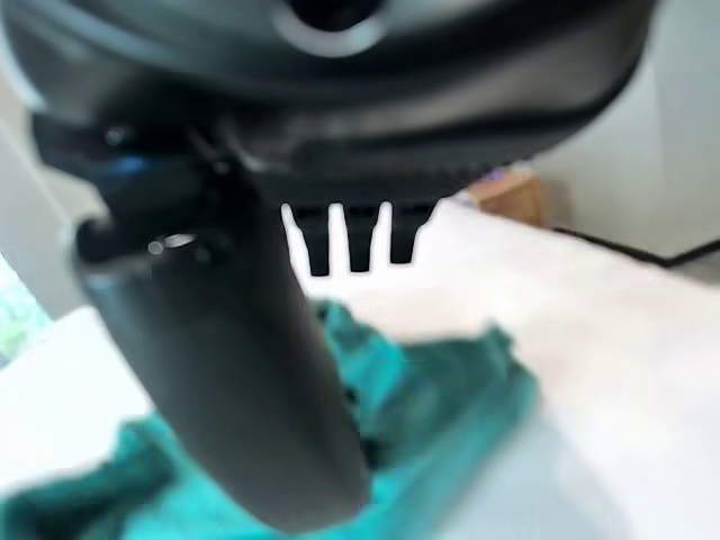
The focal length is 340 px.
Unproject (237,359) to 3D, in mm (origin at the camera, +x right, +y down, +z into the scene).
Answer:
(-23, 15, 65)

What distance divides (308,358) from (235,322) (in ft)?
0.069

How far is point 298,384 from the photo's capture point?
7.5cm

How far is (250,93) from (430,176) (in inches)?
1.30

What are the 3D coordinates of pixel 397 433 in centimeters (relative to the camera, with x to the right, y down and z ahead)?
(1.5, 6.0, 13.4)

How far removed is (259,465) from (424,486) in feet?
0.233

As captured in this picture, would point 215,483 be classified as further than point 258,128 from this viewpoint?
Yes

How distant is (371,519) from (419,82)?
0.135 m

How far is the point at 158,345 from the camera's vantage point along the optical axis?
0.060 meters

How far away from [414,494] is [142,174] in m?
0.126

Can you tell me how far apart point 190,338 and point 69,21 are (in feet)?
0.152

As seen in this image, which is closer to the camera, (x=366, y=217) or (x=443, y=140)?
(x=443, y=140)

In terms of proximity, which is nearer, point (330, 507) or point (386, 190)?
point (386, 190)

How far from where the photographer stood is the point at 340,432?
0.285 ft

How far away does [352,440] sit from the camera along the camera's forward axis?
0.093m

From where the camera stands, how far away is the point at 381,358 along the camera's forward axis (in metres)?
0.197

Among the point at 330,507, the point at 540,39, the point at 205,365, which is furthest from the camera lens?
the point at 330,507

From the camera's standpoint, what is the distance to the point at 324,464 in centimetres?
8.5

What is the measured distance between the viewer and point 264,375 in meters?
0.069

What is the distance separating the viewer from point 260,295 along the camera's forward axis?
0.212ft

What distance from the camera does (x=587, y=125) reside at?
0.186 ft

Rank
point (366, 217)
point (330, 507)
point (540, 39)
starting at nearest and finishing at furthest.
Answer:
point (540, 39) → point (330, 507) → point (366, 217)

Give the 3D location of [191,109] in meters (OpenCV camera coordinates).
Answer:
(-0.025, -0.026, 0.051)
